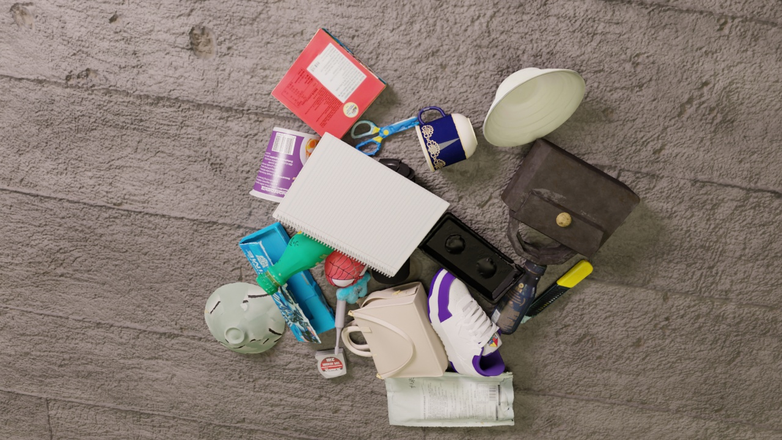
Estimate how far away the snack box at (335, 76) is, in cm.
96.8
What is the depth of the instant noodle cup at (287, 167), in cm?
98.7
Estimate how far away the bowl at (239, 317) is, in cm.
114.2
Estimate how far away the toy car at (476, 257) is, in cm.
104.5
